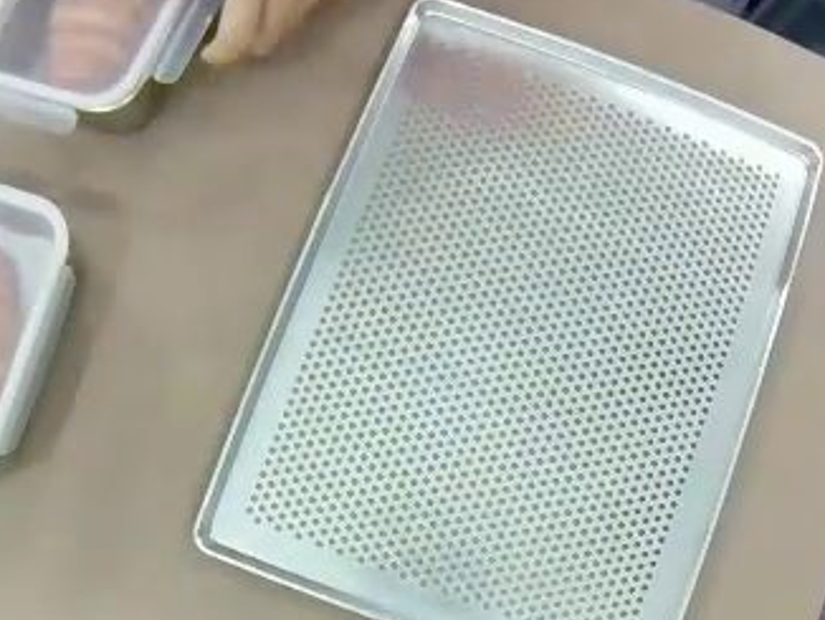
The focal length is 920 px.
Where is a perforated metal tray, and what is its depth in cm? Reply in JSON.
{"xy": [532, 340], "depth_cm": 58.1}
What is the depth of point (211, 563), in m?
0.57
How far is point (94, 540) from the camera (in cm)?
56.4
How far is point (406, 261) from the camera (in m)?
0.58
